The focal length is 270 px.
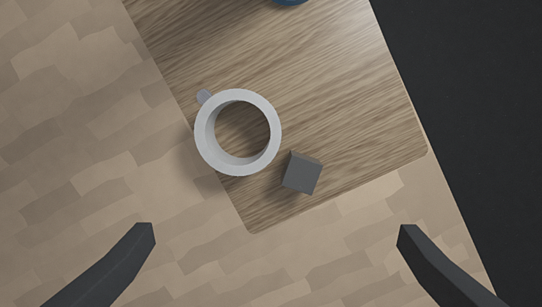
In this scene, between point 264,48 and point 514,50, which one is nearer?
point 264,48

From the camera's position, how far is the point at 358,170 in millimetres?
360

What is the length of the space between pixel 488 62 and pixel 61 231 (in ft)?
4.486

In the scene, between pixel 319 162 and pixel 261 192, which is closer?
pixel 319 162

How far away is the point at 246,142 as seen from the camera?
0.356 m

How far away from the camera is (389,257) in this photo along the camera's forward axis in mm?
382

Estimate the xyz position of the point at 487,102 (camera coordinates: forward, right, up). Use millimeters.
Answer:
(1032, 843, 200)

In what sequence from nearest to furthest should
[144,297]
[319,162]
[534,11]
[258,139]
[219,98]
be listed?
[219,98]
[319,162]
[258,139]
[144,297]
[534,11]

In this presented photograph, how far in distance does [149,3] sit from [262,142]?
22.1 centimetres

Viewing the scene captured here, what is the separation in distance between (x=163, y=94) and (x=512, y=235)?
146.2cm

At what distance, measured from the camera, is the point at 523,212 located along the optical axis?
3.632 ft

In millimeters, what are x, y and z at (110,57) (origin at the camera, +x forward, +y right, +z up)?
(339, -205, 122)

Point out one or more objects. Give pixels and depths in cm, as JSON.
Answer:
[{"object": "cube", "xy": [301, 173], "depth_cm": 32.0}, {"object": "coin", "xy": [203, 96], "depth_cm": 34.4}]

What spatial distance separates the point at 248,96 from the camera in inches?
11.73

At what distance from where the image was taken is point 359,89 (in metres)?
0.342

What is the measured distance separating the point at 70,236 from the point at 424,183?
50.5cm

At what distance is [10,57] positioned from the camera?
1.117ft

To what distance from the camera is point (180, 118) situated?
0.351 metres
